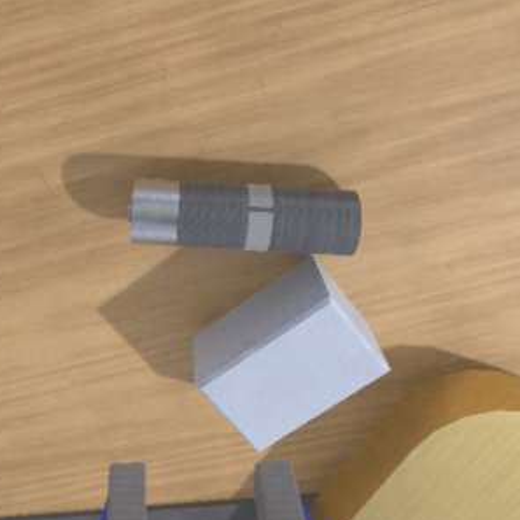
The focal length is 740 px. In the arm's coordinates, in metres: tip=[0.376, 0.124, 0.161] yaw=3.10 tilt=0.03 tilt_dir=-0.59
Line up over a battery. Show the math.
Battery: pixel (244, 216)
Where the gripper would land: (186, 237)
Error right in the picture ≈ 0.016 m
Error up in the picture ≈ 0.016 m
Picture right, in the arm's axes = (cos(yaw), sin(yaw)) = (cos(3.10), sin(3.10)) = (-0.999, 0.042)
Picture up, in the arm's axes = (-sin(yaw), cos(yaw)) = (-0.042, -0.999)
Move = error right × picture right + error up × picture up = 0.016 × (-0.999, 0.042) + 0.016 × (-0.042, -0.999) = (-0.017, -0.015) m
Goal = tip + move = (0.376, 0.124) + (-0.017, -0.015) = (0.359, 0.109) m
Distance to move = √((-0.017)² + (-0.015)²) = 0.023 m
Lined up before the move (within 0.02 m)? 0.023 ≥ 0.02, so no
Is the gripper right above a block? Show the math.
Block: pixel (286, 356)
Where the gripper would land: (186, 237)
Error right in the picture ≈ 0.030 m
Error up in the picture ≈ -0.026 m
Picture right, in the arm's axes = (cos(yaw), sin(yaw)) = (cos(3.10), sin(3.10)) = (-0.999, 0.042)
Picture up, in the arm's axes = (-sin(yaw), cos(yaw)) = (-0.042, -0.999)
Move = error right × picture right + error up × picture up = 0.030 × (-0.999, 0.042) + (-0.026) × (-0.042, -0.999) = (-0.029, 0.027) m
Goal = tip + move = (0.376, 0.124) + (-0.029, 0.027) = (0.347, 0.151) m
Distance to move = √((-0.029)² + 0.027²) = 0.040 m
Lined up (within 0.02 m)? 0.040 ≥ 0.02, so no
